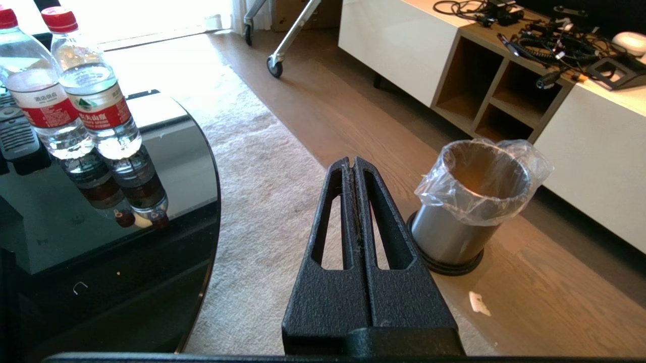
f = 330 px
Query: As seen in the photo, which lies farther from the camera: pixel (40, 101) or pixel (561, 271)?
Result: pixel (561, 271)
Query: What depth would a depth sensor at the camera report for pixel (308, 176)?
Result: about 1110 mm
Query: How far does the camera sit from pixel (593, 329)?
Result: about 821 mm
Query: Say the depth of pixel (517, 296).
Result: about 869 mm
Query: How far away does pixel (537, 196) sit from the point where this was shot?
Result: about 1116 mm
Query: Please determine how far apart pixel (593, 329) and pixel (198, 265) are.
Result: about 964 mm
Query: What's the depth to pixel (198, 265)?
Result: about 383 mm
